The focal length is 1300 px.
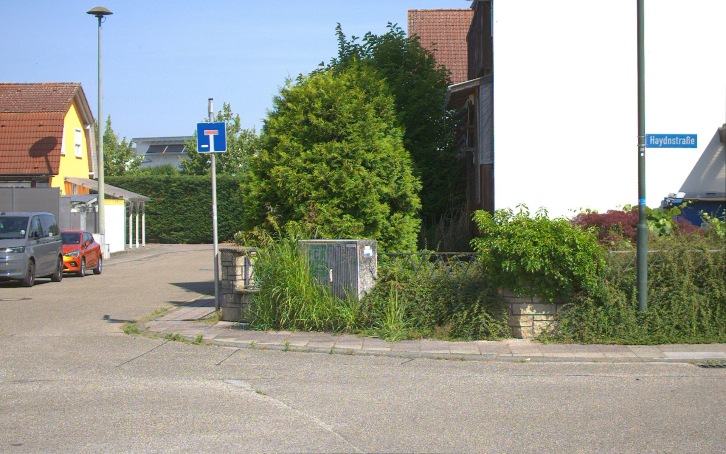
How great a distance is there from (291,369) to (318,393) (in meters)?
1.75

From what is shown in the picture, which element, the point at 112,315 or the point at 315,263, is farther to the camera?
the point at 112,315

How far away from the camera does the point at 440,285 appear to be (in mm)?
15279

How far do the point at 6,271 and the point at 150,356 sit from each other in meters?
19.1

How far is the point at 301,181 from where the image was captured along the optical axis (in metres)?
21.2

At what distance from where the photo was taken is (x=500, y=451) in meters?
7.88

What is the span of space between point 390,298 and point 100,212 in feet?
140

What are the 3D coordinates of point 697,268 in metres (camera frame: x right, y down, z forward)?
(3.66, 0.49, 14.09)

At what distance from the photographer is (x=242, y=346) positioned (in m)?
14.7

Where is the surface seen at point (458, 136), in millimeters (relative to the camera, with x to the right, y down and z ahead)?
(2093, -1823, 27556)

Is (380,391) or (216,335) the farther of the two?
(216,335)

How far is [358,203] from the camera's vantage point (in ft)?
69.4

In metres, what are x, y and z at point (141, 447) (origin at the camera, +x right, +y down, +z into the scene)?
(-1.37, 1.40, 8.13)

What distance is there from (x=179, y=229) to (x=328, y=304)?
64882 mm

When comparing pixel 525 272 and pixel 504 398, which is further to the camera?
pixel 525 272

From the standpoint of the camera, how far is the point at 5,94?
64.4 meters

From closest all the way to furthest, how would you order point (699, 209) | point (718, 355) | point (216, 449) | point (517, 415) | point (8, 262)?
point (216, 449)
point (517, 415)
point (718, 355)
point (699, 209)
point (8, 262)

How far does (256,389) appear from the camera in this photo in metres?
11.0

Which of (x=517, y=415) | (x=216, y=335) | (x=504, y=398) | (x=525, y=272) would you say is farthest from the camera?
(x=216, y=335)

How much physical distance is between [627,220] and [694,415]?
320 inches

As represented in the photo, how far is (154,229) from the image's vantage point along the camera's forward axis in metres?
79.9

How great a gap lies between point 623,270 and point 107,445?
776 cm

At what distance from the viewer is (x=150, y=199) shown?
68985mm
